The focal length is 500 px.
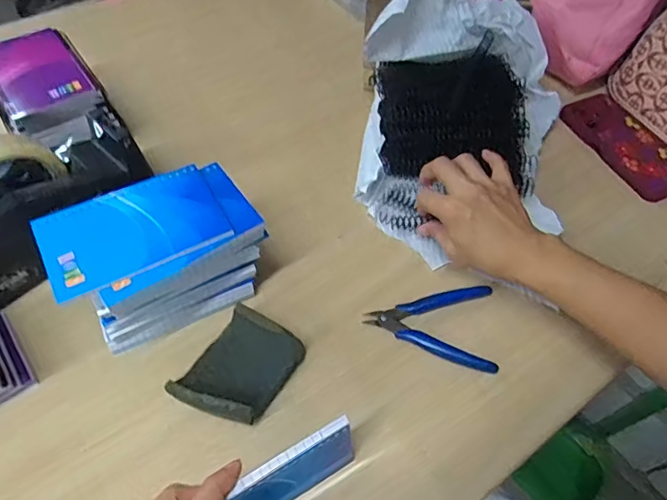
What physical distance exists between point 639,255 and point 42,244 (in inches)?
22.47

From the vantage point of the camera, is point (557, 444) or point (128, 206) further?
point (557, 444)

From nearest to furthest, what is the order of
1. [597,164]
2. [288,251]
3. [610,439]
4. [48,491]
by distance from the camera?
[48,491] → [288,251] → [597,164] → [610,439]

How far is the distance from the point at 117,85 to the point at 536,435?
62.3 centimetres

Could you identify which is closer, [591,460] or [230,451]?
[230,451]

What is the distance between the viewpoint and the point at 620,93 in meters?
0.641

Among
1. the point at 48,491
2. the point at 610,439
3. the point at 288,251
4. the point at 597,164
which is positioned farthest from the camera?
the point at 610,439

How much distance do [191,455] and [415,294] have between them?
238 mm

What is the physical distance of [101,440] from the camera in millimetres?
413

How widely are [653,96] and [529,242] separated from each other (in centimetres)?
35.8

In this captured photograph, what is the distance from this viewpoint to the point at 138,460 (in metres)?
0.405

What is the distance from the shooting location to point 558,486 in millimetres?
1229

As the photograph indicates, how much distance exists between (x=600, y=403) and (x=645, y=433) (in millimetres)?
106

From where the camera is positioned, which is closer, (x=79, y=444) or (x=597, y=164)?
(x=79, y=444)

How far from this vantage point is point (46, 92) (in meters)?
0.520

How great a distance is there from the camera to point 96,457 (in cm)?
40.7

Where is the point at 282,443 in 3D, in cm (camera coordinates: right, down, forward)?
(-4.1, 15.7, 40.6)

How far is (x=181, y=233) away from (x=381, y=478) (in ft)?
0.813

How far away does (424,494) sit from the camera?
0.387 m

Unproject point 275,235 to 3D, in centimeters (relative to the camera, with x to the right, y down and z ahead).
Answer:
(-6.1, -1.6, 52.9)

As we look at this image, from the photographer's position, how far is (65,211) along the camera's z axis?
1.304 feet

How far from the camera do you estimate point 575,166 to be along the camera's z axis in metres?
0.600

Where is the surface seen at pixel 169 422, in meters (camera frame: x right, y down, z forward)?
(-0.136, 0.144, 0.422)
